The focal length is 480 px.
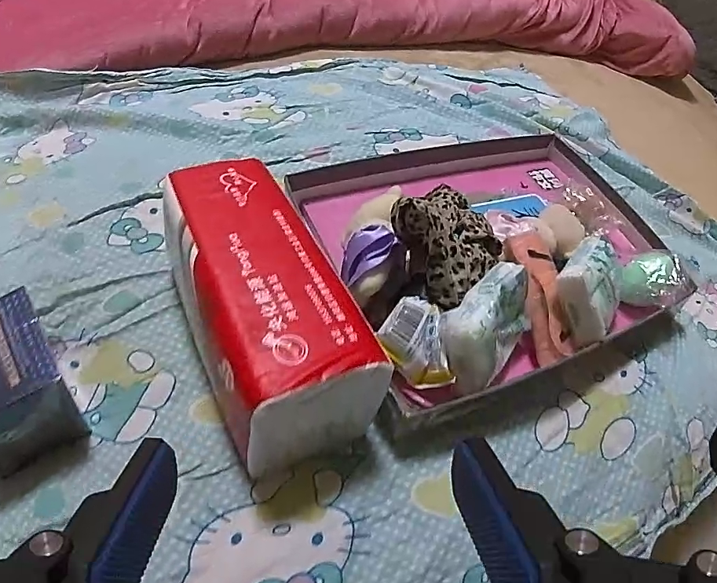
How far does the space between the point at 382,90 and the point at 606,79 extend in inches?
23.41

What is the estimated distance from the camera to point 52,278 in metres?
0.308

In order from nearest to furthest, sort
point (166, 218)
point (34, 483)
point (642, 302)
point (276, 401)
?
1. point (276, 401)
2. point (34, 483)
3. point (166, 218)
4. point (642, 302)

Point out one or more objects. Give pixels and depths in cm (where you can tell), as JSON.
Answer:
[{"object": "blue box", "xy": [5, 372], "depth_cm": 20.1}, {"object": "red tissue pack", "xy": [272, 305], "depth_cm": 22.8}, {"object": "tray", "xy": [550, 382]}, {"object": "green ball", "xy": [644, 276], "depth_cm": 33.9}, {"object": "leopard cloth", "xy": [448, 238], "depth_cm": 28.8}]

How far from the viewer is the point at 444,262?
28.3 cm

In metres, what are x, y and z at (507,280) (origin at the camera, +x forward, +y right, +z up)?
(0.282, 0.090, 0.007)

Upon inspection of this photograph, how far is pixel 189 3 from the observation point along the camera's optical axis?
1.722 ft

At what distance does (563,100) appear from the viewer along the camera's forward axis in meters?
0.662

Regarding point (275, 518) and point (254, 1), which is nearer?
point (275, 518)

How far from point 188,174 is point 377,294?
0.141 meters

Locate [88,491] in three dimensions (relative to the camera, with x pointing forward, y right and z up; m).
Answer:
(0.225, -0.152, -0.112)

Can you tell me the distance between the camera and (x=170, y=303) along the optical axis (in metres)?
0.320

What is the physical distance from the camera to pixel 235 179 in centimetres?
28.9

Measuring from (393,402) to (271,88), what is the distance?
409 mm

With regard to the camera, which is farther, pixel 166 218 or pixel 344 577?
pixel 166 218

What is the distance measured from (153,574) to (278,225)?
20.5cm

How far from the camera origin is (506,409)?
12.09 inches

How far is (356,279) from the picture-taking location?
28.8 centimetres
